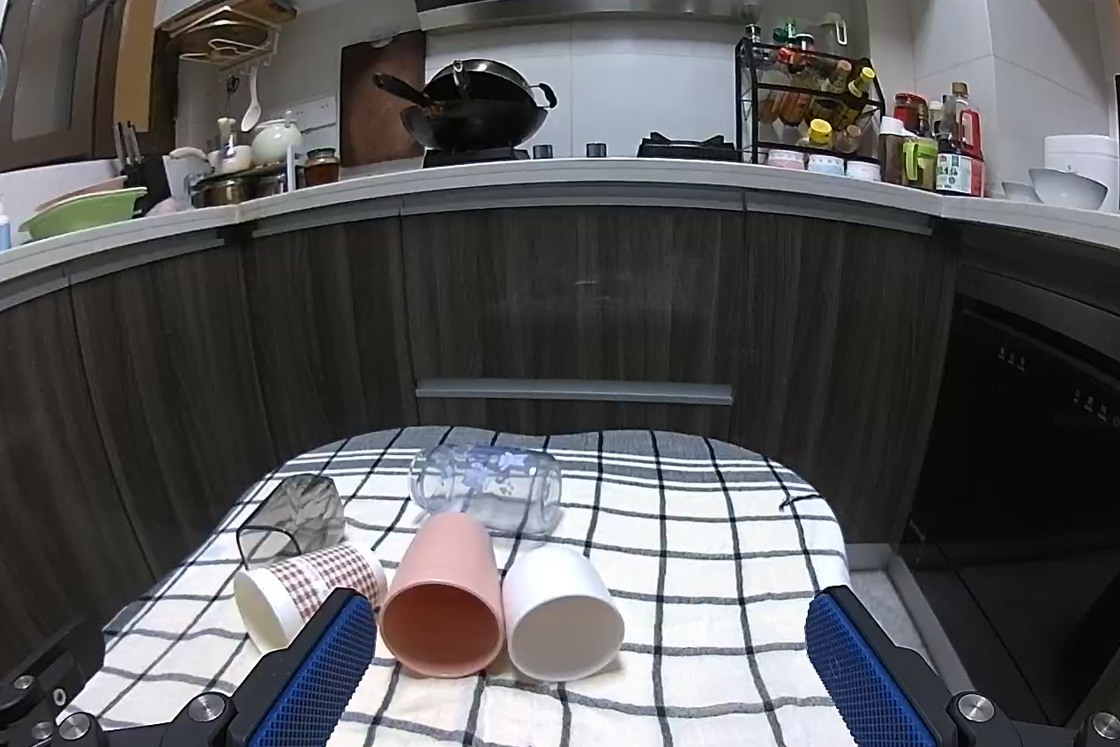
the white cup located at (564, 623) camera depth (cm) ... 29.1
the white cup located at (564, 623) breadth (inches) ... 2.5
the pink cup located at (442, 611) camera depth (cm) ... 32.5
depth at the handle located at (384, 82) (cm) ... 75.2
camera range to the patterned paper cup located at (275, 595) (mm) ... 273
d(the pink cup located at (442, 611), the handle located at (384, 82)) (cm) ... 89.5
